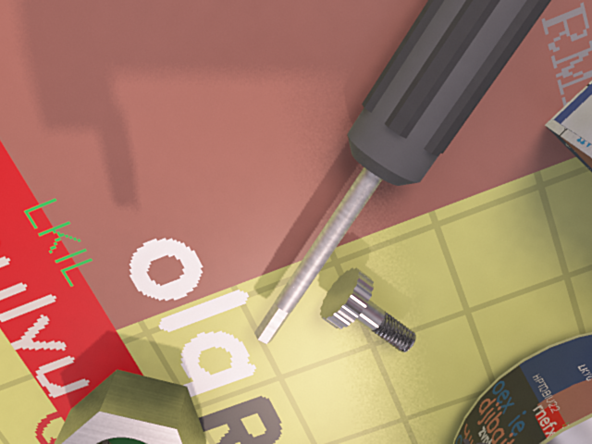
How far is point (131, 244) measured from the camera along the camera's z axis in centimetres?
15.7

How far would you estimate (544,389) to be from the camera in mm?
153

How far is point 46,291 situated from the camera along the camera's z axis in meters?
0.162

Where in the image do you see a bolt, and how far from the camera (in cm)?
(357, 305), 14.8 cm

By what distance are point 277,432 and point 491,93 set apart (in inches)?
4.10

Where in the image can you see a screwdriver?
(415, 113)

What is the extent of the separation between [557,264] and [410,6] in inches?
2.84

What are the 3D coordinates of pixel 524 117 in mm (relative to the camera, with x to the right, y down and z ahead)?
(51, -23, 146)

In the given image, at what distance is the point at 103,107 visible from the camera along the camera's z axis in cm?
14.4

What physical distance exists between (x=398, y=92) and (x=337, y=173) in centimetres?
2.9

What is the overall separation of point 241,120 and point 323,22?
27 millimetres

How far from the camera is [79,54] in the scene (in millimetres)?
140

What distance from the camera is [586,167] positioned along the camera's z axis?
15.0cm

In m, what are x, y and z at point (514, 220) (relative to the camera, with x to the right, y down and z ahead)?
(0.052, 0.000, 0.155)

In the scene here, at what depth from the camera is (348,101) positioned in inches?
5.67

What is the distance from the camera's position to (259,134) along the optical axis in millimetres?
147
